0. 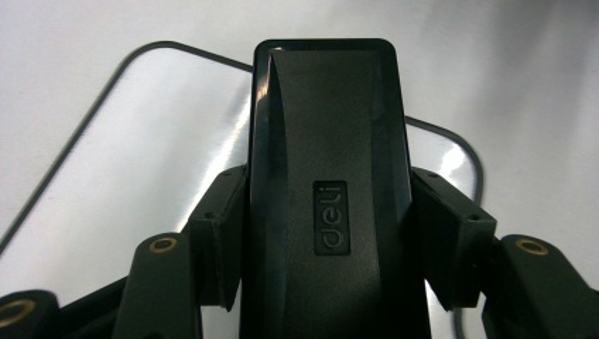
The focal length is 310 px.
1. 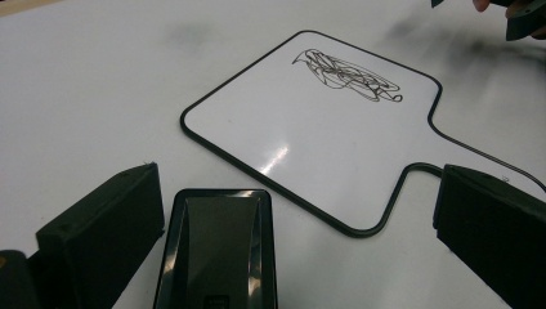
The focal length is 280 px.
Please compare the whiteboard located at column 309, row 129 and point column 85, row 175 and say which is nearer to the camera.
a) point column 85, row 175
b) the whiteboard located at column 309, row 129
a
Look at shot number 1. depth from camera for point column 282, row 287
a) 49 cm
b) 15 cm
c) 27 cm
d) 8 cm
b
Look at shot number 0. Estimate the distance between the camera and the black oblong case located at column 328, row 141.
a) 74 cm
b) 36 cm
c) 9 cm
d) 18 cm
c
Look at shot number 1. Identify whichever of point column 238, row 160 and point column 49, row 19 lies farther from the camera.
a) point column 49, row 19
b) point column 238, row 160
a
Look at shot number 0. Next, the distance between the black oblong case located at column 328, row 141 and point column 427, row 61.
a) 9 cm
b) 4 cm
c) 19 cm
a
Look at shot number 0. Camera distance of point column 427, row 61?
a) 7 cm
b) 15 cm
b
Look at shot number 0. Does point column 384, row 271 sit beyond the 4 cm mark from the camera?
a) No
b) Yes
b
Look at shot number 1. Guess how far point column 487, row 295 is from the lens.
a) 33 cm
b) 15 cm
b
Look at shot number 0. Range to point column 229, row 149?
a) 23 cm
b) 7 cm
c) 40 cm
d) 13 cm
d
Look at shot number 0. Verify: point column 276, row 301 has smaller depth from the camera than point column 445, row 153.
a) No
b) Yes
b
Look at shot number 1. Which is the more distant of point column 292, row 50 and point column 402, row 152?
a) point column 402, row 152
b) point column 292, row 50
b
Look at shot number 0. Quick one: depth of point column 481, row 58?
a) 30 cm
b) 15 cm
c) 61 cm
b
